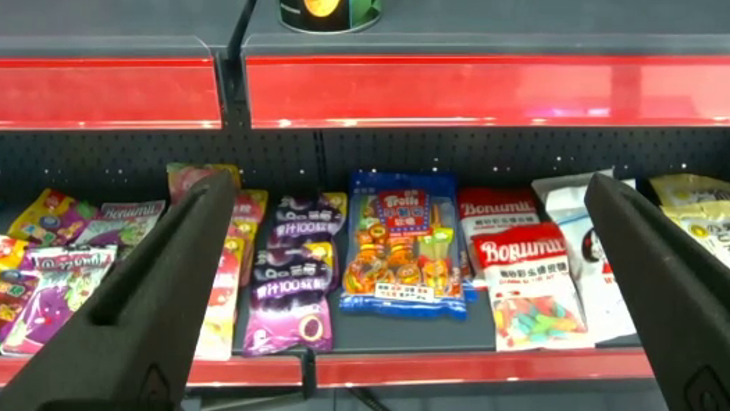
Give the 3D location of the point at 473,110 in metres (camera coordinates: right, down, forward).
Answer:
(0.064, -0.055, 0.261)

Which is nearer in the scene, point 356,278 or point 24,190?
point 356,278

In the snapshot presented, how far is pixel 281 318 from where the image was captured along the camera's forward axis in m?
0.564

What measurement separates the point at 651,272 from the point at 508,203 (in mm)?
600

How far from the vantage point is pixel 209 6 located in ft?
0.963

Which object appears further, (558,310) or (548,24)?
(558,310)

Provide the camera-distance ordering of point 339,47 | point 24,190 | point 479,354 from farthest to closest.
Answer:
1. point 24,190
2. point 479,354
3. point 339,47

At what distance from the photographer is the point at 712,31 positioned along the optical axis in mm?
265

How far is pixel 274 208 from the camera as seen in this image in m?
0.692

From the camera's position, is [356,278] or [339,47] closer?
[339,47]

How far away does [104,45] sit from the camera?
0.256 meters

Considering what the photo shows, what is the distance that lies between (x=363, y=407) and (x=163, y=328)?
0.869 meters

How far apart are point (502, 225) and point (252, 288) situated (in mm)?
358

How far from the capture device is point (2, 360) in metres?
0.570

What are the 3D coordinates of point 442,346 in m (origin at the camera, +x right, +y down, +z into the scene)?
(0.097, 0.174, 0.553)

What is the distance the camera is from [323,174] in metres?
0.712

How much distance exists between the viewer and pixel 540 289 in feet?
1.896

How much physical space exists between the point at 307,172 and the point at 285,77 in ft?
1.511

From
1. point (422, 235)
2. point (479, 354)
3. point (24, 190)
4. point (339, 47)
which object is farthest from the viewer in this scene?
point (24, 190)

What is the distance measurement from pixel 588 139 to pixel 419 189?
278 millimetres

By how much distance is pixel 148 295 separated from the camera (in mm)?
90

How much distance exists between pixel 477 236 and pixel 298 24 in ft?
1.433

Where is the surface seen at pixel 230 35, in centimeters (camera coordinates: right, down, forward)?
(-7.8, -9.9, 26.6)
